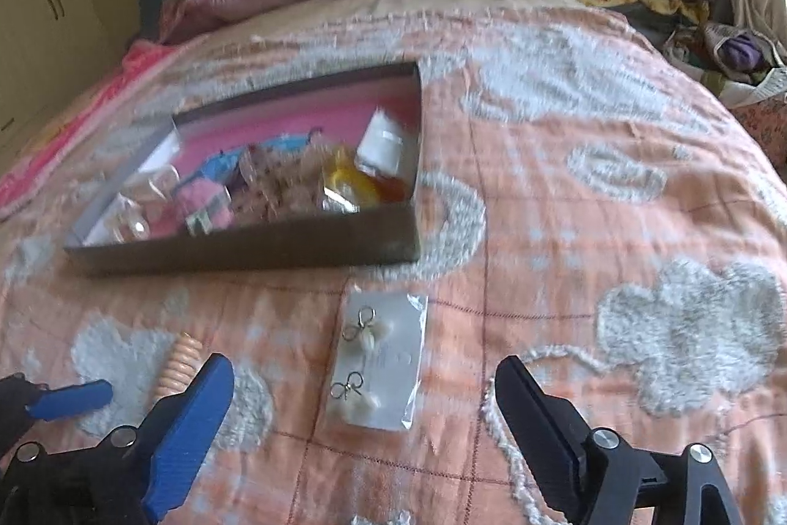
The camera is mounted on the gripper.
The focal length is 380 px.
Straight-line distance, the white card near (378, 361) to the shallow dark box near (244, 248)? about 106 millimeters
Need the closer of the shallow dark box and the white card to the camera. the white card
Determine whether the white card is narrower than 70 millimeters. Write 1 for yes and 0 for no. 1
